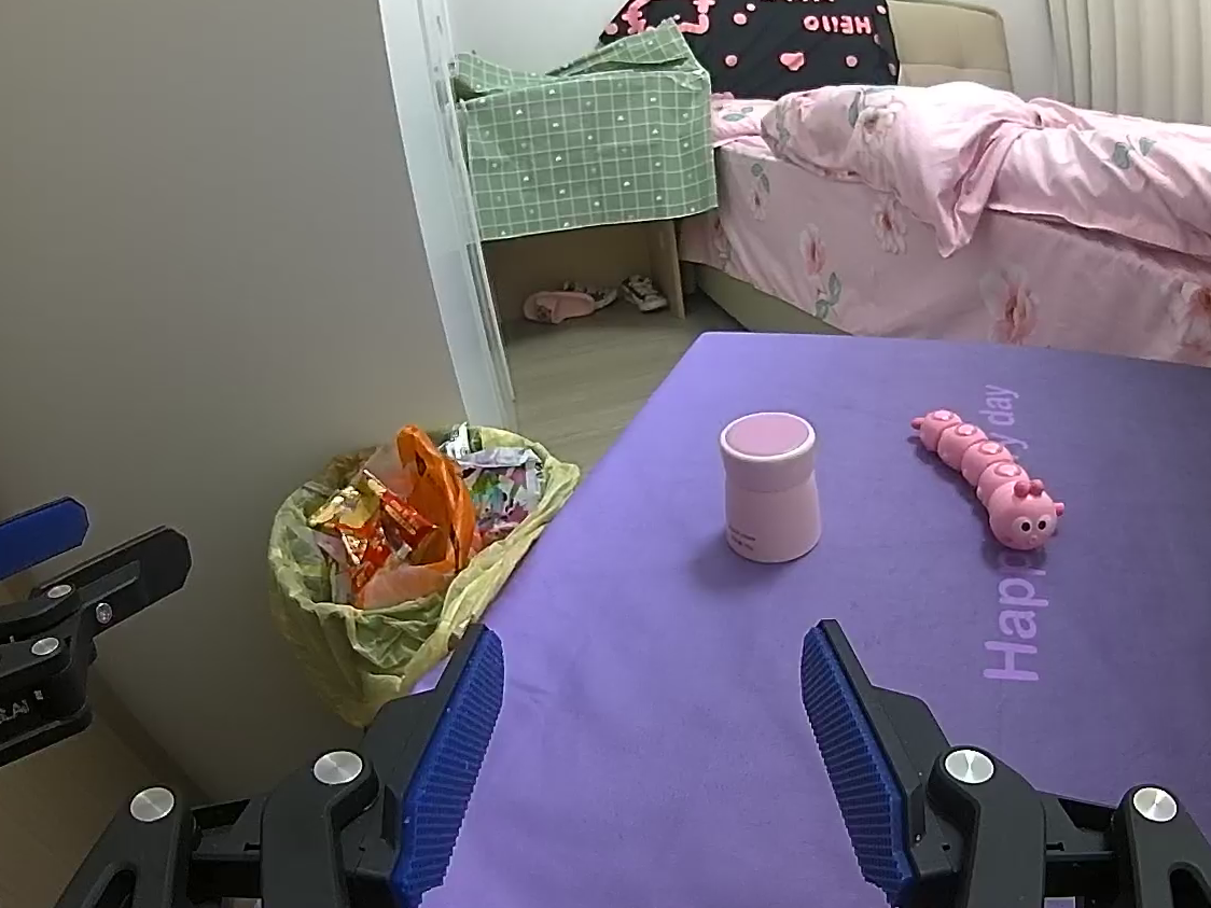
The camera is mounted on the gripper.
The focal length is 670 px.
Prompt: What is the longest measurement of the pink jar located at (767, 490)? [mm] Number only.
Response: 82

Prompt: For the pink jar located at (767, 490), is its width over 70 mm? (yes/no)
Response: no

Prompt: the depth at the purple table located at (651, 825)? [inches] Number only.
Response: 9.3

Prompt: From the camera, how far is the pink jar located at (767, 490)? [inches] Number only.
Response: 13.2

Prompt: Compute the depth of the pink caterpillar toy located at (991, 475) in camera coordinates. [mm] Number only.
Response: 351

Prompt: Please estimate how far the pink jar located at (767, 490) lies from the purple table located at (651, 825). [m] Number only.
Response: 0.173

